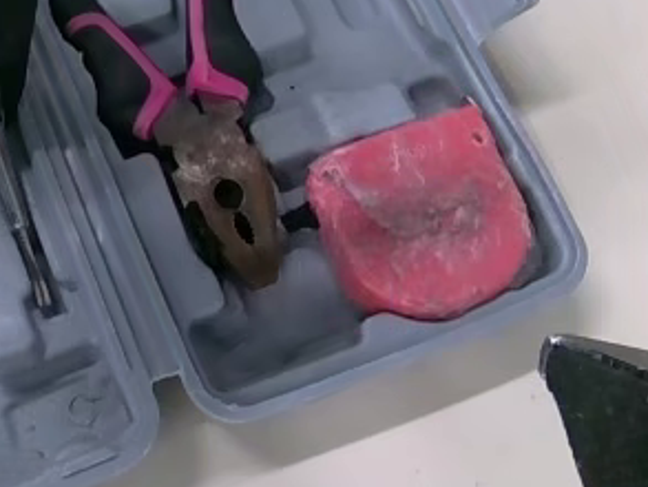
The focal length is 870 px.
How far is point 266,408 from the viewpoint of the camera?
0.224m

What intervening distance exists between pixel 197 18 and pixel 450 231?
9.8cm

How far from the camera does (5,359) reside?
223mm

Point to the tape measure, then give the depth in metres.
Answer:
(423, 211), 0.250 metres

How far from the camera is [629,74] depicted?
0.299 meters

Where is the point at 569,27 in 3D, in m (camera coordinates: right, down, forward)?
(0.078, -0.070, 0.303)

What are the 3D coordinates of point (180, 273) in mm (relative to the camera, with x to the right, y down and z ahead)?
(-41, 8, 240)

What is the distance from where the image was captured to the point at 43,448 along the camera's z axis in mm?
215

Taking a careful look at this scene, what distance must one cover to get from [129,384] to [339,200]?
7.8cm

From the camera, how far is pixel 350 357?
23.5 cm

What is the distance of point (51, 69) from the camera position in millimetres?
253

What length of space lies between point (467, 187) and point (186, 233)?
0.080 metres

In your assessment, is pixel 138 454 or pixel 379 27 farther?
pixel 379 27

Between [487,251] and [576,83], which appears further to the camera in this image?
[576,83]

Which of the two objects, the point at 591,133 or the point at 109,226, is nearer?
the point at 109,226

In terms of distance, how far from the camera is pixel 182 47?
0.274 metres

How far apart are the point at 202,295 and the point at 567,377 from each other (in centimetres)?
14.6

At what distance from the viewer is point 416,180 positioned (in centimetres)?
25.4
